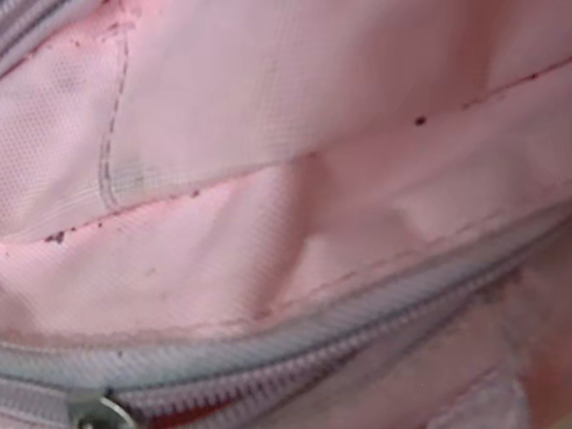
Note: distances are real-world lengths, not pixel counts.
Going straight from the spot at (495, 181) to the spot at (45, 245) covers 76 mm.
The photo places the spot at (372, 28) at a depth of 95 mm.
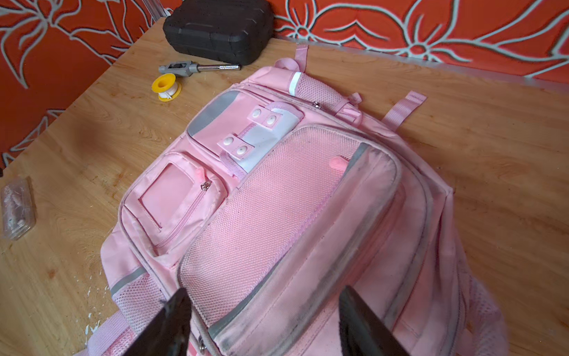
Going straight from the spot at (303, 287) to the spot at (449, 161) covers 271 mm.
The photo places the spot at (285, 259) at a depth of 207 mm.
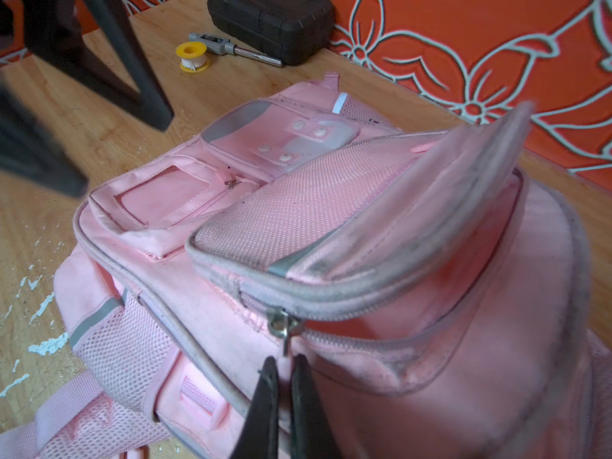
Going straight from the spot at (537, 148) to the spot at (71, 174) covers 563 mm.
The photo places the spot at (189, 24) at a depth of 547 mm.
